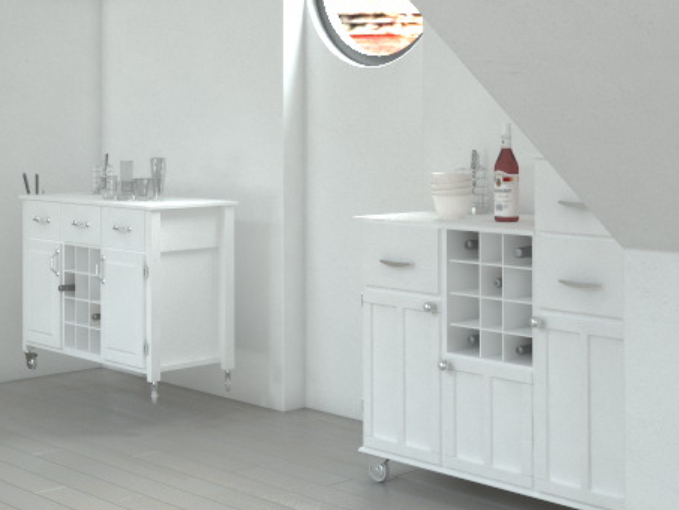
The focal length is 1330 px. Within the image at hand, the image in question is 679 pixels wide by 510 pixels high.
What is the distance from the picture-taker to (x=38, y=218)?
5912 millimetres

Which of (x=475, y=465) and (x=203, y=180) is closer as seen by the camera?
(x=475, y=465)

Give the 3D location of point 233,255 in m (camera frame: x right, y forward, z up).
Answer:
(-0.45, 5.63, 0.00)

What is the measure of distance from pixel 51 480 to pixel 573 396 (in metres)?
1.85

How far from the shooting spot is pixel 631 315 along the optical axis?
3.66m

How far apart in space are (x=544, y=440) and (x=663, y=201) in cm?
109

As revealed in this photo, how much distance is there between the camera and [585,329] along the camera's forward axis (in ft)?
13.1

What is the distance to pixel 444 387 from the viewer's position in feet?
14.6

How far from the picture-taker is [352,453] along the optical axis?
5.11 metres

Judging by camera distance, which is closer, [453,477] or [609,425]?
[609,425]

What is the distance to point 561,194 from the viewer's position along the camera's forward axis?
402 centimetres

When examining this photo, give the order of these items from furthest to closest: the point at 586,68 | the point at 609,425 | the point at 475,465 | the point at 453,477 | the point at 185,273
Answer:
the point at 185,273 > the point at 453,477 > the point at 475,465 > the point at 609,425 > the point at 586,68

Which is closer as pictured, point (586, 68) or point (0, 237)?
point (586, 68)

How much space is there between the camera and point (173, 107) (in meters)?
6.22

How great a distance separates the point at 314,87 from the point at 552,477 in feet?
7.24

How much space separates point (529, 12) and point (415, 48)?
2.45 m

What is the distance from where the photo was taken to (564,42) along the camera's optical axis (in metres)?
2.88

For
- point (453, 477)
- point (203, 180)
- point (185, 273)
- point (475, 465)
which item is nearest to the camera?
point (475, 465)

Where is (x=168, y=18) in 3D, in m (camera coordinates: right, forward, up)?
(-0.81, 6.20, 1.12)

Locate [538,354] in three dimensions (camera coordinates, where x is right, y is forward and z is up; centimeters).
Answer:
(60, 414, -30)

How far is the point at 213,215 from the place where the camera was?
219 inches

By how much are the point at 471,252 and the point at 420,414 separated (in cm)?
56

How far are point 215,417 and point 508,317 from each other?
1.82 m
